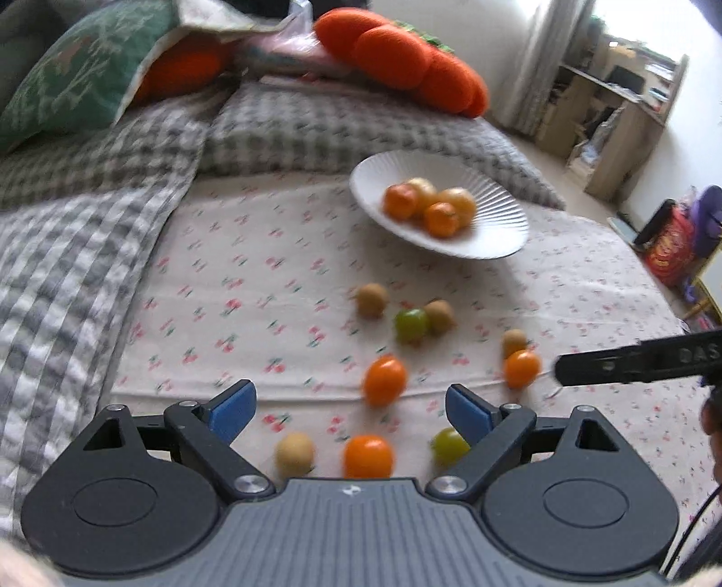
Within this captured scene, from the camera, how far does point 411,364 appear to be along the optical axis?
0.263m

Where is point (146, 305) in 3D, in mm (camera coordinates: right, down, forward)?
(-178, -3, 255)

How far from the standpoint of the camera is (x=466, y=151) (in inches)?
17.54

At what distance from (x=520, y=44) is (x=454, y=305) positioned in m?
2.513

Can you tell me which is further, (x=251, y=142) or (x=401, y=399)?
(x=251, y=142)

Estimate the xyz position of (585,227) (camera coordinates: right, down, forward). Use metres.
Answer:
(0.432, -0.149, 0.494)

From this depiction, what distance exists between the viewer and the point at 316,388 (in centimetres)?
23.8

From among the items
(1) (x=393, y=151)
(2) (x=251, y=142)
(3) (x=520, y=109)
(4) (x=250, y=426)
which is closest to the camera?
(4) (x=250, y=426)

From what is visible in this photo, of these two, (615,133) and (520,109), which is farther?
(520,109)

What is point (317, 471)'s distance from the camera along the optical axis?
0.200 m

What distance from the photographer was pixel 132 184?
0.311m

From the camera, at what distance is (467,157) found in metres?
0.445

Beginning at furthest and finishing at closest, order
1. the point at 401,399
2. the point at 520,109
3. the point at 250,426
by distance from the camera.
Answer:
the point at 520,109 > the point at 401,399 > the point at 250,426

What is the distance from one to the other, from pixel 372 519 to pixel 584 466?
0.048 m

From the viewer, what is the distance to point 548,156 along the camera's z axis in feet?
6.189

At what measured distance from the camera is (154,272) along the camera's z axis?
0.916 feet

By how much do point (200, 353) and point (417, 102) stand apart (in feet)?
1.767

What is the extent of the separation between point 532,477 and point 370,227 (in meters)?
0.334

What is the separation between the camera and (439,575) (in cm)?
3.7

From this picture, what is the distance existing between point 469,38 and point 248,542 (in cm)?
258.9

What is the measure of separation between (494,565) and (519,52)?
105.40 inches

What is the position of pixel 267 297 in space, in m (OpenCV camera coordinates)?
(-0.072, -0.010, 0.284)
